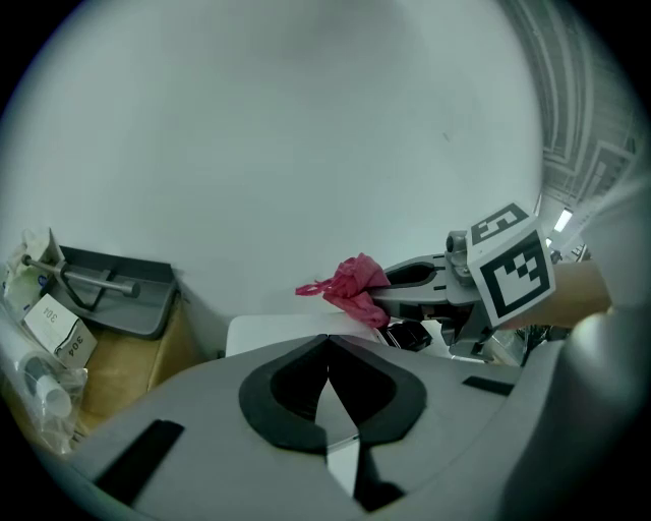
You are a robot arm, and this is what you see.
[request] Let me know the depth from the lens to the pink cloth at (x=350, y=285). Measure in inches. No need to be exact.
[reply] 6 inches
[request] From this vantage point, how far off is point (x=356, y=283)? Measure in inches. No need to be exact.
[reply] 6 inches
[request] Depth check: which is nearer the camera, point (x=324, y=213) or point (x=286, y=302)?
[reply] point (x=324, y=213)
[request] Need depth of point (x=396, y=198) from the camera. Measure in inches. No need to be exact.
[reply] 10 inches
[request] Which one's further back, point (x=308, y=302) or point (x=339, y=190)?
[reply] point (x=308, y=302)
